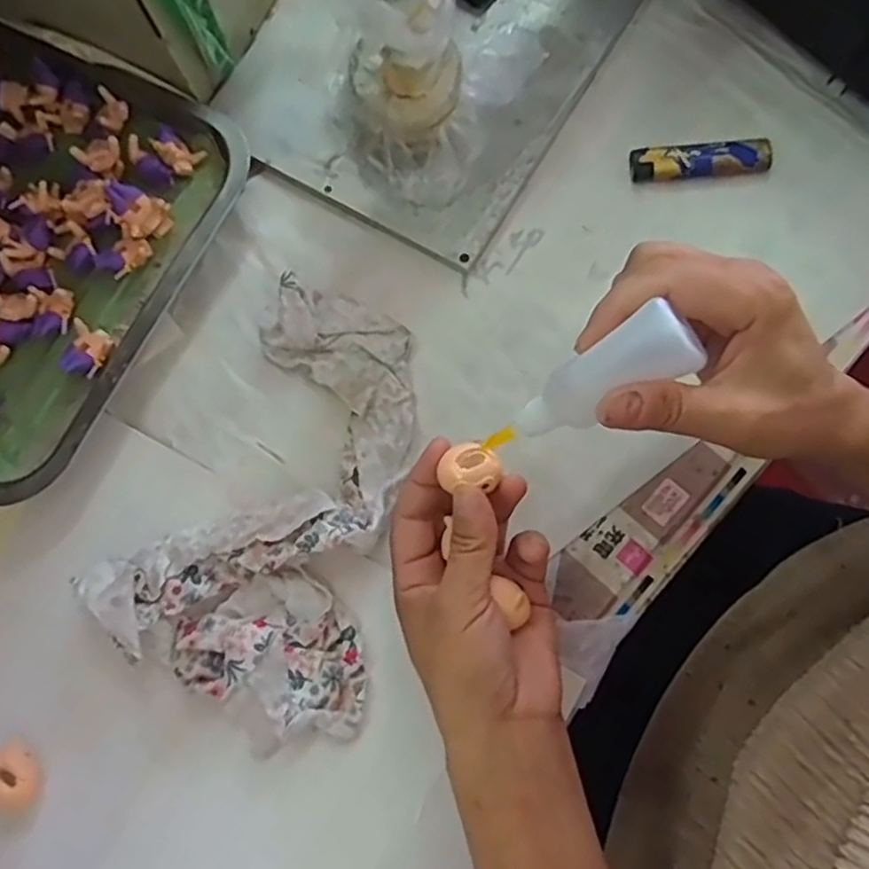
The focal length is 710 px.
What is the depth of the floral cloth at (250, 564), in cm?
38.0
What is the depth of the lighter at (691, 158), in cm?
42.0
